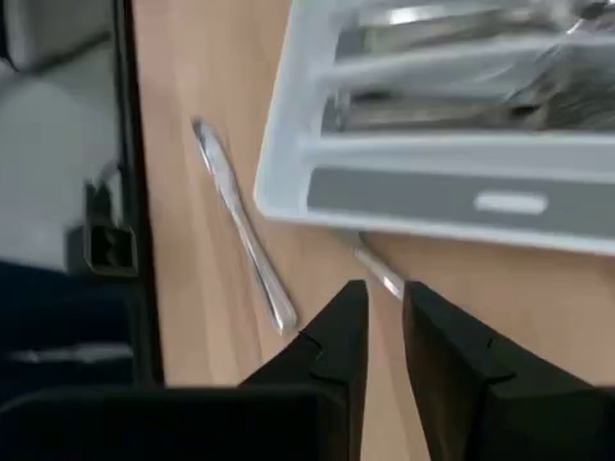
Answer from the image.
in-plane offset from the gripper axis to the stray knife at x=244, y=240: Left by 0.094 metres; down by 0.067 metres.
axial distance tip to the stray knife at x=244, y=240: 0.212 metres.
